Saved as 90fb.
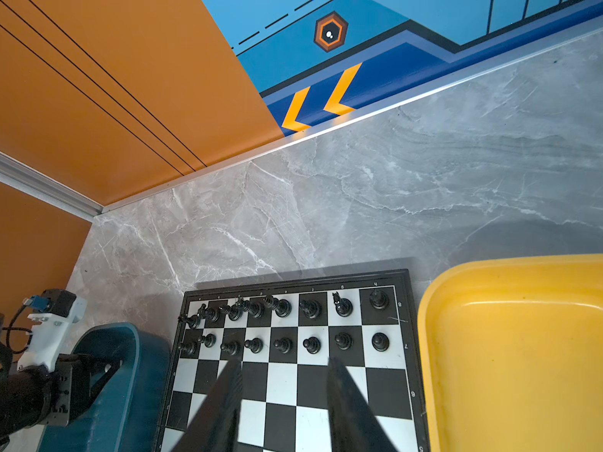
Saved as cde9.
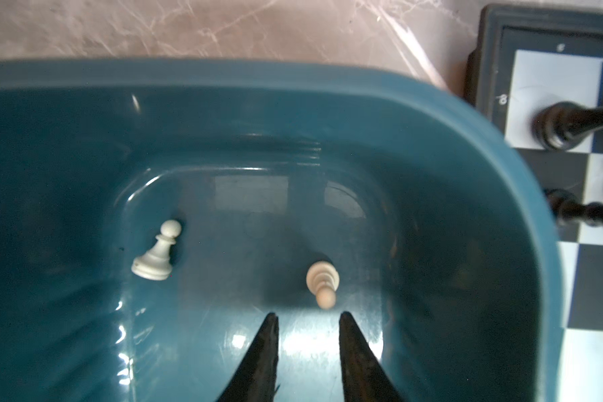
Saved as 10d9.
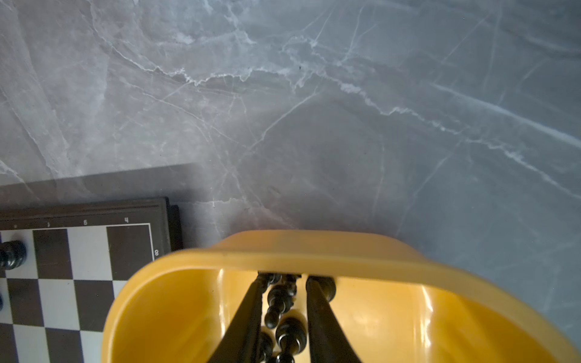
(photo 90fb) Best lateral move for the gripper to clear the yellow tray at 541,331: left.
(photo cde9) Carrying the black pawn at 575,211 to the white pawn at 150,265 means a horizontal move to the left in the frame.
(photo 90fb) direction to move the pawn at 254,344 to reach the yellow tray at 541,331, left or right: right
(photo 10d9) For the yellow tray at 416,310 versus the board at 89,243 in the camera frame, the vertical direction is down.
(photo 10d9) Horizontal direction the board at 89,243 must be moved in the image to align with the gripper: right.
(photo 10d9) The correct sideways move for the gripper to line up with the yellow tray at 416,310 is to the right.
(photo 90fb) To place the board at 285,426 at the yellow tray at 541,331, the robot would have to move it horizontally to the right in the image.
